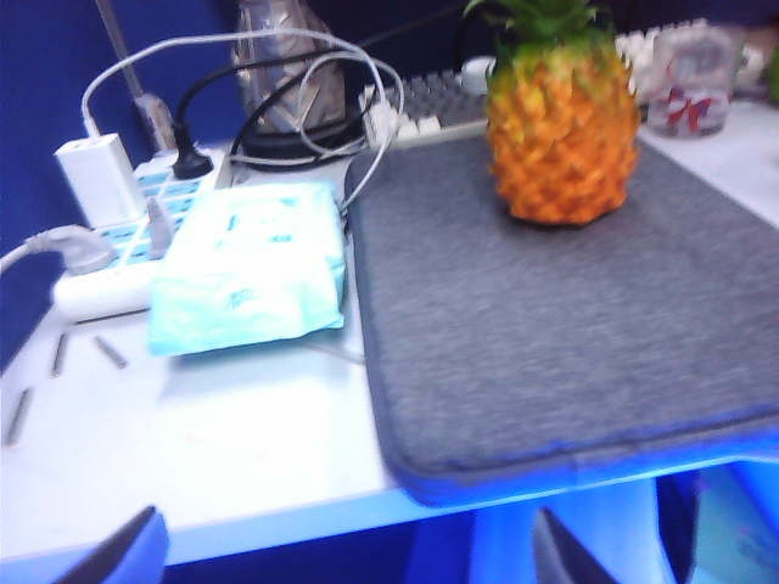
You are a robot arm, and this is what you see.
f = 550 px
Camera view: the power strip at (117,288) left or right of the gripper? Relative to the gripper, the power strip at (117,288) is on the left.
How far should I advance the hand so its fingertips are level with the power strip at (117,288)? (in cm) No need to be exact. The power strip at (117,288) lies ahead of the gripper tips, along the gripper axis, by 29 cm.
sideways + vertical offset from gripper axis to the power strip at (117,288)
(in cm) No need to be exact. The in-plane displacement from the gripper axis to the power strip at (117,288) amounts to 20 cm to the left and 11 cm down.
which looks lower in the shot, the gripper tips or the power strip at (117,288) The gripper tips are lower in the shot.
